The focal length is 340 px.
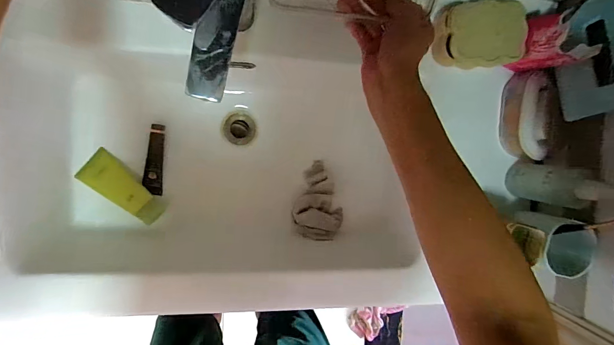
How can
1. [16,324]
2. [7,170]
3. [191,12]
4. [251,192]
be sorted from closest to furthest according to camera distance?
[191,12] → [7,170] → [251,192] → [16,324]

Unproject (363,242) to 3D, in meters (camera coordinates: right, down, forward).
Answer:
(0.108, 0.134, 0.650)

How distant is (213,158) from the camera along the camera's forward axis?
25.51 inches

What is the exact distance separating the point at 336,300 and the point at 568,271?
0.392m

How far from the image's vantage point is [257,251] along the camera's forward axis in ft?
2.274

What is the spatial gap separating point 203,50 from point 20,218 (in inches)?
15.05

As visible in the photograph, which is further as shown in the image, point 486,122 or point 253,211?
point 253,211

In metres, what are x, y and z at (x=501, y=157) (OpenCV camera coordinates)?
(0.319, -0.024, 0.556)

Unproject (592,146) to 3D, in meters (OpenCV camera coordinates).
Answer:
(0.383, -0.035, 0.454)

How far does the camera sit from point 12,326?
1194 mm

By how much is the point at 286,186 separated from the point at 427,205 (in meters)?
0.399

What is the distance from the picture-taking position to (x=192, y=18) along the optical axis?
30.5cm

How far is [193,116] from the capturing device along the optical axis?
0.613 meters

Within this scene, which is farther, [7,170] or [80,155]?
[80,155]

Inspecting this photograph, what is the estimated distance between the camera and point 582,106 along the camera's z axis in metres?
0.469

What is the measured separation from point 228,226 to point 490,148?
50.0 cm

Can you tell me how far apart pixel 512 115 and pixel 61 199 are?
0.726 meters

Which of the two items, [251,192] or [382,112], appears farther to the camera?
[251,192]

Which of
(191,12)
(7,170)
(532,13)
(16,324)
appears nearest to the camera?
(191,12)

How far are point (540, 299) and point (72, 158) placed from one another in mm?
666

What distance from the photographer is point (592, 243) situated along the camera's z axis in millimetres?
466

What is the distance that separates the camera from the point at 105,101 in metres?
0.564

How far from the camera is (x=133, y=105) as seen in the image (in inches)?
22.46
